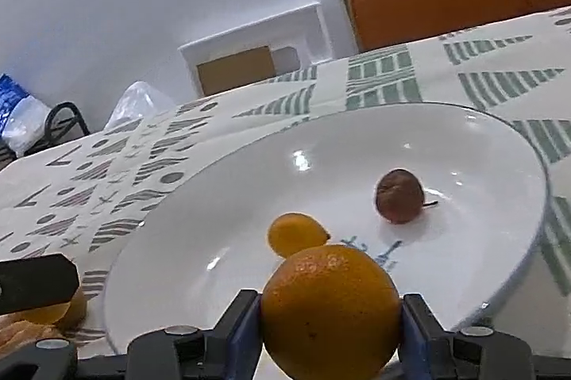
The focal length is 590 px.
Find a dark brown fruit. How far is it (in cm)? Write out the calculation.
Position in the image: (398, 195)
Edge pixels: (381, 178), (418, 215)
Apparent span = sqrt((418 - 381)**2 + (215 - 178)**2) = 52 px
True span ~ 2.5 cm
Depth = focal length * true span / apparent span = 590 * 2.5 / 52 = 28.4 cm
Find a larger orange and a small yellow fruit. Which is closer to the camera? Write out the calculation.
Larger orange: pixel (327, 306), depth ~ 11.7 cm
Small yellow fruit: pixel (292, 232), depth ~ 28.6 cm
Compare the depths: 11.7 < 28.6
Closer to the camera: larger orange
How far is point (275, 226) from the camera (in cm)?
28.8
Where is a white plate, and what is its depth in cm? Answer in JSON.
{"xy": [199, 246], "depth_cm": 30.9}
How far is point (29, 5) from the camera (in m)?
1.797
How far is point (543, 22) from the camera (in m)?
0.486
